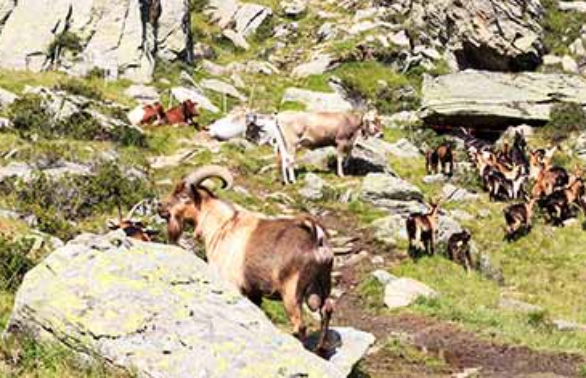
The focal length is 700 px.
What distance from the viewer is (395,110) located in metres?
30.4

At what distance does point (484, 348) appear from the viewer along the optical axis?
410 inches

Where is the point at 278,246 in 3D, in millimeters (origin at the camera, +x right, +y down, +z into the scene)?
(-162, 647, 7767)

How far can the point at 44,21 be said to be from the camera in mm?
27429

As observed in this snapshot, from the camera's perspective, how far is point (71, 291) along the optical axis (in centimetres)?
638

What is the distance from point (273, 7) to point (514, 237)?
28.4m

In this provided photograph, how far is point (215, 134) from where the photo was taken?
22777 mm

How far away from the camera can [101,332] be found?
6023 millimetres

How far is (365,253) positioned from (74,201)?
6.42m

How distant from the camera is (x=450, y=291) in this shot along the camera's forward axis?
13.9 metres

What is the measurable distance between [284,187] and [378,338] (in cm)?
965

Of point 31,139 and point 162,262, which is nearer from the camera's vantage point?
point 162,262

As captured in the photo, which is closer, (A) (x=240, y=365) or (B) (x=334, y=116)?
(A) (x=240, y=365)

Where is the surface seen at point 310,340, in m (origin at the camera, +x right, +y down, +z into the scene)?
(0.21, 1.78, 8.21)

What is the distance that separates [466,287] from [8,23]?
70.6ft

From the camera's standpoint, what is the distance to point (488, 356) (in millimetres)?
10021

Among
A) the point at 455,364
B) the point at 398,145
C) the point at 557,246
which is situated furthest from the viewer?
the point at 398,145

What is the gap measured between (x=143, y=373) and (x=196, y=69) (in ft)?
83.8

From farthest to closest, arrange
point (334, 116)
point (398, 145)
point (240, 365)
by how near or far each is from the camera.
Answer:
point (398, 145)
point (334, 116)
point (240, 365)

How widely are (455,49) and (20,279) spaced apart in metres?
29.3

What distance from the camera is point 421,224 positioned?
1551 centimetres

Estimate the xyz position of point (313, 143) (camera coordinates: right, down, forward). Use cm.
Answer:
(63, -136, 2114)

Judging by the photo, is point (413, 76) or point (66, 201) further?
point (413, 76)
